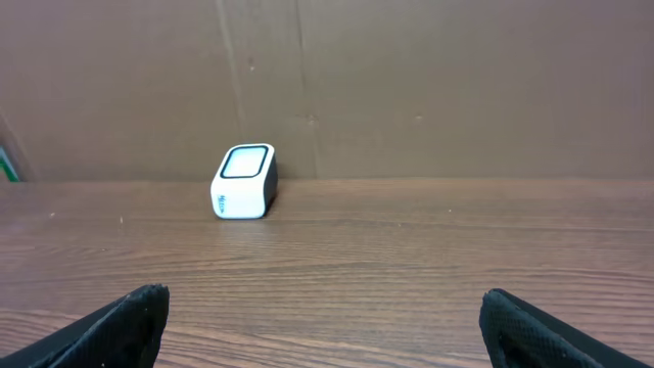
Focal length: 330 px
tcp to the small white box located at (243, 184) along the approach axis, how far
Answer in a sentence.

In the gripper's forward direction, the gap from the tips to the small white box located at (243, 184) measures 40.3 centimeters.

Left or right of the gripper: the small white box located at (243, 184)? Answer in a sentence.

To line up with the small white box located at (243, 184), the gripper must shift left.

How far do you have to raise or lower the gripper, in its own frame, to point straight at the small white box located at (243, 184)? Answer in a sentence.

The TCP, moving up or down in the gripper frame to center on the small white box located at (243, 184), needs to go 14.9 centimeters down.

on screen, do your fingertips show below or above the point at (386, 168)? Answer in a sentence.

In the picture, the fingertips are below the point at (386, 168).

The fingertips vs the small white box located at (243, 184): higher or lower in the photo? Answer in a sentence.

The fingertips are lower in the photo.

